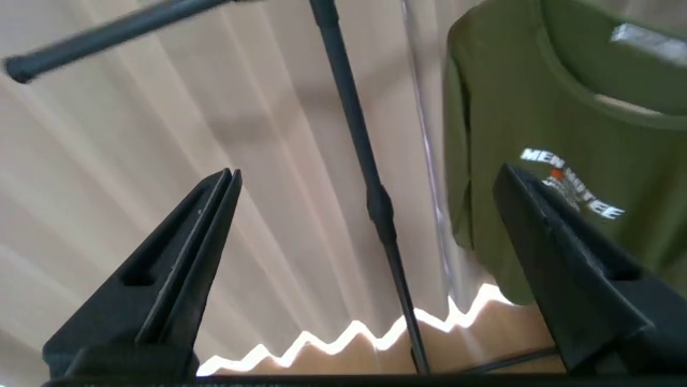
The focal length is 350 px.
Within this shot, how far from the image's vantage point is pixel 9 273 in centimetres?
76.4

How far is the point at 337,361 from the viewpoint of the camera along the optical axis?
1.133 m

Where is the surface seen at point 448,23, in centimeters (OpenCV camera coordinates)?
(16.8, -27.0, 55.2)

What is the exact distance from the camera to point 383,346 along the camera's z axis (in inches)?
44.27

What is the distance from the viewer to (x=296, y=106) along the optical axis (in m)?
0.609

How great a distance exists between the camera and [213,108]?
1.927 feet

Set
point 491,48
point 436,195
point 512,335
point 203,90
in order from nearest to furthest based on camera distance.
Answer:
point 491,48 → point 203,90 → point 436,195 → point 512,335

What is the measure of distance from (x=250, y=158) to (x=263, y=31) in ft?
0.752

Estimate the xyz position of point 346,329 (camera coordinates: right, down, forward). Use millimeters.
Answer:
(11, 429, 1093)

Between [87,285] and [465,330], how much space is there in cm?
104.9

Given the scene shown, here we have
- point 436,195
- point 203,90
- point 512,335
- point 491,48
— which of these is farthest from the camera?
point 512,335

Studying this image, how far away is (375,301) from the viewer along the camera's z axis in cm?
101.3

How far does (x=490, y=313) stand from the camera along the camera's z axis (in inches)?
43.48

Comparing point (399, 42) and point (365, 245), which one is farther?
point (365, 245)

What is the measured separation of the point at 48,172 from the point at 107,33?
45.7 centimetres

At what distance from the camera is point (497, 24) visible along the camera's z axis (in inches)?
15.85

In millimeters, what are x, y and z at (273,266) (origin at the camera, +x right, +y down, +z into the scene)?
(-172, 180, 859)

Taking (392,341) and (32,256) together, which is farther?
(392,341)

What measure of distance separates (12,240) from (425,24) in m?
0.902

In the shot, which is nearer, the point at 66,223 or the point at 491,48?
the point at 491,48

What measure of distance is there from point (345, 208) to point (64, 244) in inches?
23.77

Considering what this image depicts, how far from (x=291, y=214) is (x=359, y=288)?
33.5 centimetres

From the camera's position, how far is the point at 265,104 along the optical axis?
596mm
